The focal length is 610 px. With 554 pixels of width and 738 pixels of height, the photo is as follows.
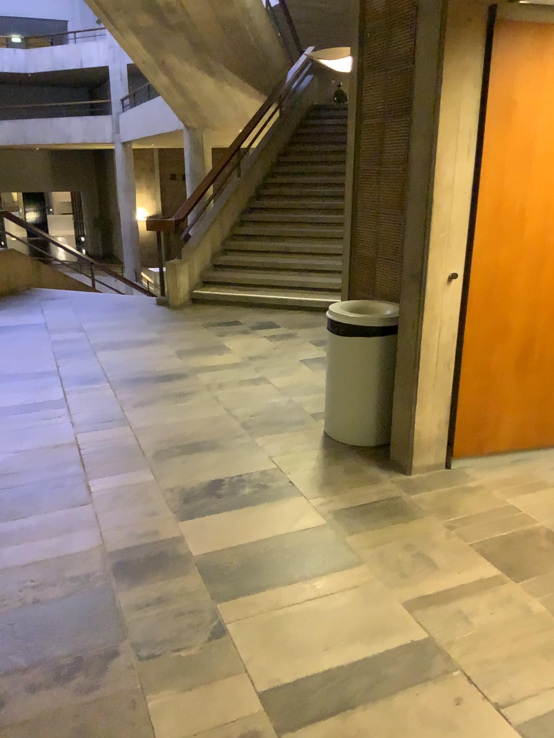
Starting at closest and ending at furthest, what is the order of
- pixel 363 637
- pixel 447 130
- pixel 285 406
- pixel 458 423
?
pixel 363 637, pixel 447 130, pixel 458 423, pixel 285 406

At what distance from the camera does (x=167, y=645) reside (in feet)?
6.32

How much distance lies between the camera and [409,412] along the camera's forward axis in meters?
2.94

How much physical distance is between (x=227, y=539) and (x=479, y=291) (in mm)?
1604

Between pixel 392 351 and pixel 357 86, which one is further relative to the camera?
pixel 357 86

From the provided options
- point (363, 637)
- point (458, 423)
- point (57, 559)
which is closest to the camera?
point (363, 637)

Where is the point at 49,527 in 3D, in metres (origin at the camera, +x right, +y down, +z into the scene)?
(-0.95, 0.70, 2.58)

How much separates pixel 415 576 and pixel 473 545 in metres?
0.35

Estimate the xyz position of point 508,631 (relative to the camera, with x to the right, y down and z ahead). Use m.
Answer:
(0.76, 0.89, 2.00)

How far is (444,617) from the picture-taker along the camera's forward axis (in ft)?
6.78

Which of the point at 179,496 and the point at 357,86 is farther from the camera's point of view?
the point at 357,86

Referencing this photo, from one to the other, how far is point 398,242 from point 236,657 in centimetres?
245

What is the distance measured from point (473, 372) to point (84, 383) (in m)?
2.64

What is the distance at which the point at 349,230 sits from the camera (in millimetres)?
3783

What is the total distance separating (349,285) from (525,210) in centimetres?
131

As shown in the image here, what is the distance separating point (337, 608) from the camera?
6.91 ft

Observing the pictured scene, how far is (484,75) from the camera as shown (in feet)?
8.46

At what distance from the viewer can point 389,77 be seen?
3.39 meters

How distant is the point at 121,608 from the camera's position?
2098 mm

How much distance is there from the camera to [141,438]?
11.2ft

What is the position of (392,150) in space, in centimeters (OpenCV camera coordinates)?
(66, -120, 348)

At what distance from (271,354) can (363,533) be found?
2.53 meters

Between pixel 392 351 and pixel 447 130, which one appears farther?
pixel 392 351
